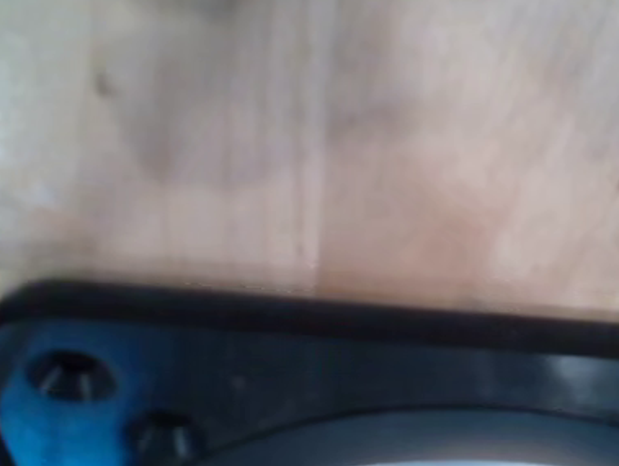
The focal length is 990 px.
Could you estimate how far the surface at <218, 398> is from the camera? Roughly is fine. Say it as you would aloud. one hundred forty-two millimetres
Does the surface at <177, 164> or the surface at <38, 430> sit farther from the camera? the surface at <38, 430>
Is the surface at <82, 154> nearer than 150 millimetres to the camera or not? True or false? true
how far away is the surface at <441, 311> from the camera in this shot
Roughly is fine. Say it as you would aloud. one hundred thirty-four millimetres
